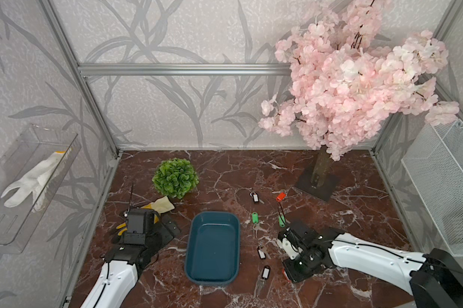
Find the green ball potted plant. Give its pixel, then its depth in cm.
(176, 178), 95.8 cm
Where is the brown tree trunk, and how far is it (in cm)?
(317, 178), 105.4 cm
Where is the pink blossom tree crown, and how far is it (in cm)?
(338, 102), 67.0 cm
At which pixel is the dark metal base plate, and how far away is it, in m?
(325, 191), 1.084 m
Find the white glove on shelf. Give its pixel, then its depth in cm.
(37, 182), 64.6 cm
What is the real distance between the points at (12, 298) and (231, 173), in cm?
78.4
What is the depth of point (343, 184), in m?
1.11
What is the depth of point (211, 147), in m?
1.27
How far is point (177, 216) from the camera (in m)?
1.02
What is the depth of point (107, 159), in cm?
122.9
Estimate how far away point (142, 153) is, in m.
1.24
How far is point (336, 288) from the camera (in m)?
0.85
